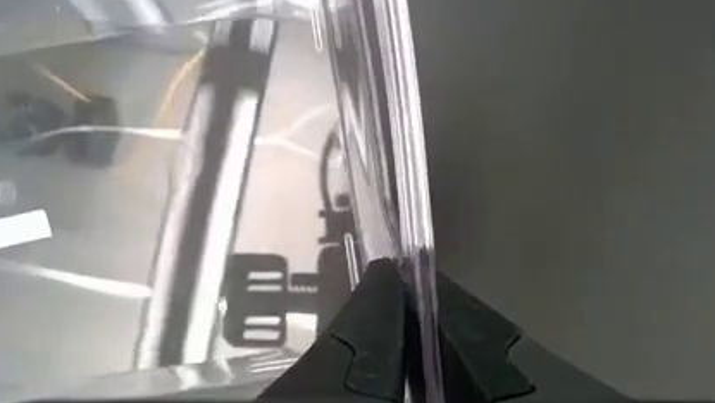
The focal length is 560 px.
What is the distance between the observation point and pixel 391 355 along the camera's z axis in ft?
0.23

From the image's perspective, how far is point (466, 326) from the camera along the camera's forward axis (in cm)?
7.8

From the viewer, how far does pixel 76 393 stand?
0.573ft

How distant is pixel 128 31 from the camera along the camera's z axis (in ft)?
0.57

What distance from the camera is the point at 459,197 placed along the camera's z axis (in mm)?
173

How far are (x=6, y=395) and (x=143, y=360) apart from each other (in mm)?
46

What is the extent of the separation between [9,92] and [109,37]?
0.04 meters

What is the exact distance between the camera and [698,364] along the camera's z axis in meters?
0.17

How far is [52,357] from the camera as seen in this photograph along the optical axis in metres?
0.17

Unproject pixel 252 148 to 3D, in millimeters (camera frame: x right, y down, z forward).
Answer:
(-33, -16, 174)

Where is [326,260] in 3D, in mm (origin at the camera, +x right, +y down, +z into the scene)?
(-10, 19, 174)

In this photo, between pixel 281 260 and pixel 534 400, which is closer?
pixel 534 400

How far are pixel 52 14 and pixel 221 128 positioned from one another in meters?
0.06

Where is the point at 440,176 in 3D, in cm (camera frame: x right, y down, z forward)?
(2.6, -0.8, 17.3)

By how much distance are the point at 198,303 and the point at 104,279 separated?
31mm

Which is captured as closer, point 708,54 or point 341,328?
point 341,328

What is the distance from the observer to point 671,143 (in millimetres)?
167

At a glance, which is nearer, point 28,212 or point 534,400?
point 534,400

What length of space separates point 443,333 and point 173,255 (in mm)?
120

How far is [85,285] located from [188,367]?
4.1cm

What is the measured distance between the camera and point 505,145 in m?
0.17
